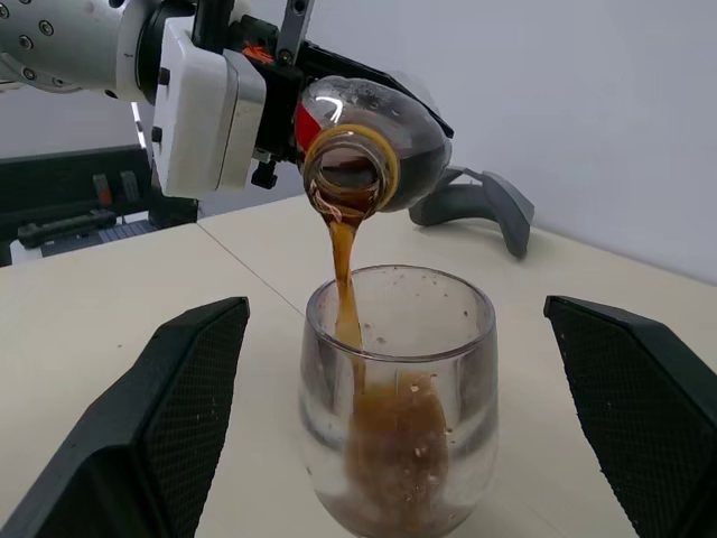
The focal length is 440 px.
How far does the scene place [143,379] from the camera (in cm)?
6.5

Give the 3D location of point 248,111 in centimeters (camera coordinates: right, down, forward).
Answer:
(-3.4, -5.0, 14.4)

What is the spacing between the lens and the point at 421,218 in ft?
2.126

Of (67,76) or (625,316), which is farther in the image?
(67,76)

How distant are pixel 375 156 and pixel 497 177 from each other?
507 millimetres

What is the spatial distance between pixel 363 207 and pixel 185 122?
0.060 m

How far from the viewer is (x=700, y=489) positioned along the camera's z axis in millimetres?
60

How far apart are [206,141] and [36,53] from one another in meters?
0.125

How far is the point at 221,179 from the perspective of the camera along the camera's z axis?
15.0 cm

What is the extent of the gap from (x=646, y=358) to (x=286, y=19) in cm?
16.6

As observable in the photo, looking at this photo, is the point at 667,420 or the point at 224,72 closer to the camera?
the point at 667,420

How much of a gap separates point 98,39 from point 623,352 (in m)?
0.227

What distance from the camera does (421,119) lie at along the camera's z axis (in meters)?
0.153

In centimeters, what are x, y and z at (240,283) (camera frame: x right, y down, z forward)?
(-13.8, 2.1, 54.2)

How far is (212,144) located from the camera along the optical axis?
143mm

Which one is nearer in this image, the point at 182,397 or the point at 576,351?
the point at 182,397

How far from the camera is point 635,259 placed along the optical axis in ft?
1.900

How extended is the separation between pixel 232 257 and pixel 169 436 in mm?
566

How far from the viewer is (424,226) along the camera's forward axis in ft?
2.246

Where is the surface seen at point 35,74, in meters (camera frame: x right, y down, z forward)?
(-0.150, -0.090, 0.208)

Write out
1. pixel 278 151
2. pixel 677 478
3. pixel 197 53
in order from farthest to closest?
pixel 278 151, pixel 197 53, pixel 677 478

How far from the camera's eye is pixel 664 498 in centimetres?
6.5

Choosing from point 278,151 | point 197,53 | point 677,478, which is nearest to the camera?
point 677,478
